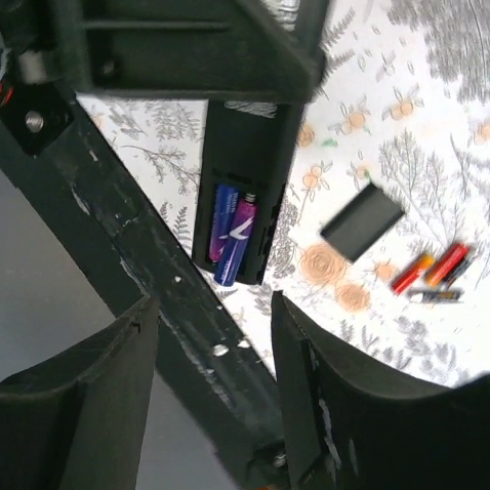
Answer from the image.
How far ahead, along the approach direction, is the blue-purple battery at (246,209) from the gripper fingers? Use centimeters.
4.8 centimeters

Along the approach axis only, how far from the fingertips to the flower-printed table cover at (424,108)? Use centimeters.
19.8 centimeters

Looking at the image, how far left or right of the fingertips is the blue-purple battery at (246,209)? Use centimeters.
right 1.3 centimeters

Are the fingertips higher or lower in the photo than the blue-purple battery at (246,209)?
lower

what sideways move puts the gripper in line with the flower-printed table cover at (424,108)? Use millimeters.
right 157 millimeters

